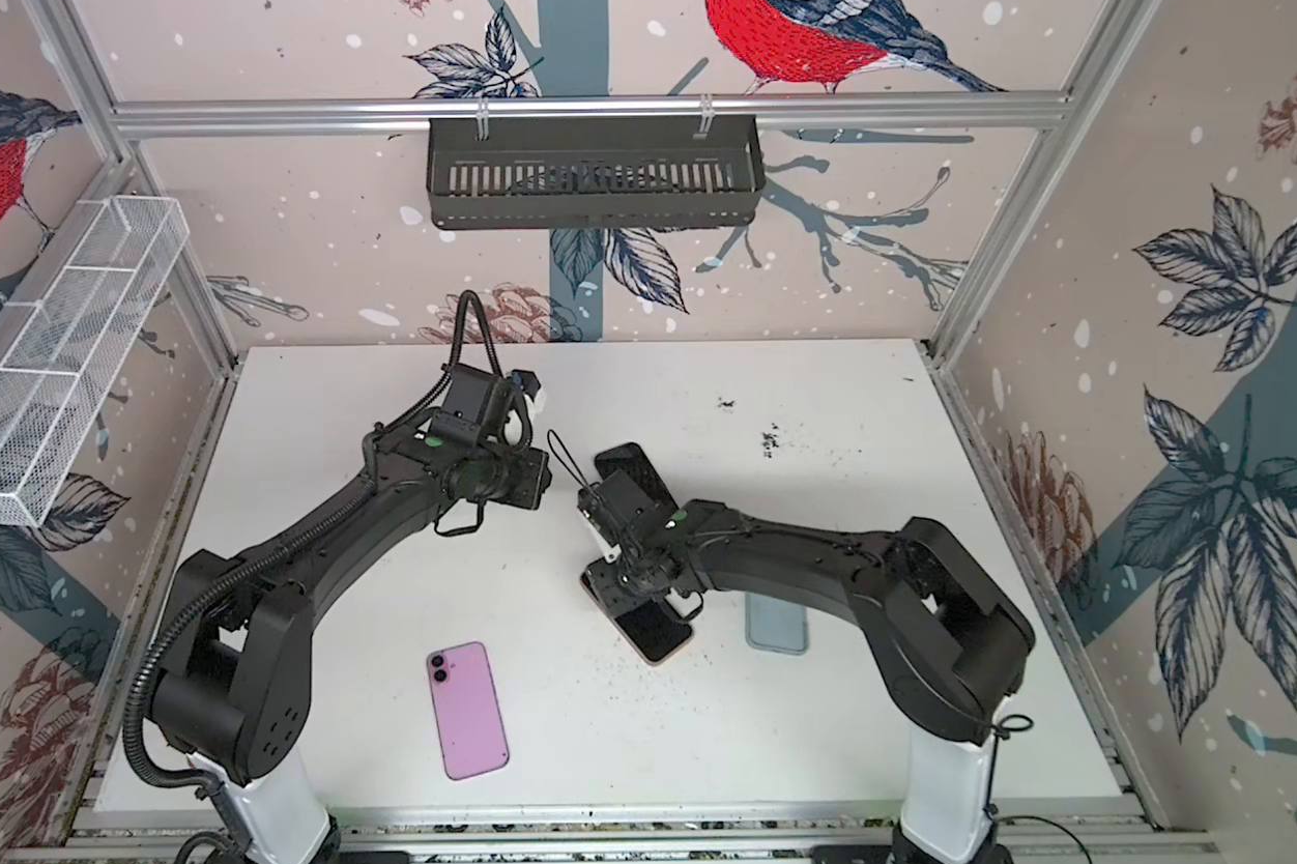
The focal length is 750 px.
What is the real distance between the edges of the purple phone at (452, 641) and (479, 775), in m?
0.152
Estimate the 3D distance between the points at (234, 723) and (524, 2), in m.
0.808
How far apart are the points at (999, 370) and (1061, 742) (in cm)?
52.9
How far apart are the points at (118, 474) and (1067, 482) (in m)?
1.240
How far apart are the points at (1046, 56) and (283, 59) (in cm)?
92.1
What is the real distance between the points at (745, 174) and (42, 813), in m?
1.107
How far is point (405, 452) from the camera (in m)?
0.650
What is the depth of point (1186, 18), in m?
0.825
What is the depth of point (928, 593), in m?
0.561
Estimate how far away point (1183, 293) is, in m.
0.773
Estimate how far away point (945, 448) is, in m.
1.113
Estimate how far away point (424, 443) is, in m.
0.664
